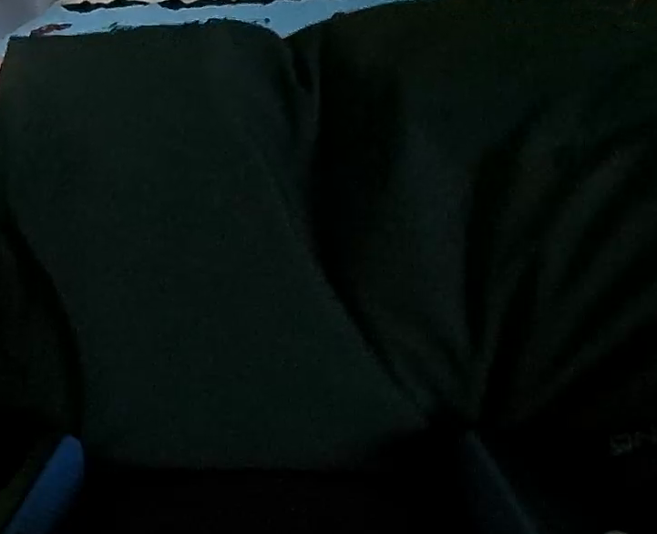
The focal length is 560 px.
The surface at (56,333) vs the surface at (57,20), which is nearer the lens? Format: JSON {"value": "surface at (56,333)"}
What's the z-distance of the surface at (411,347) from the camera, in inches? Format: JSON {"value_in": 5.0}
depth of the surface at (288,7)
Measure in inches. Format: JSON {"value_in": 32.2}
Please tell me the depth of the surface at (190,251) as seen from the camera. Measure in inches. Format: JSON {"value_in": 4.8}
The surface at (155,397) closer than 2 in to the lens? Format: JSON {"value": false}
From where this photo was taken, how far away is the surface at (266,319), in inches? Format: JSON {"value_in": 4.8}
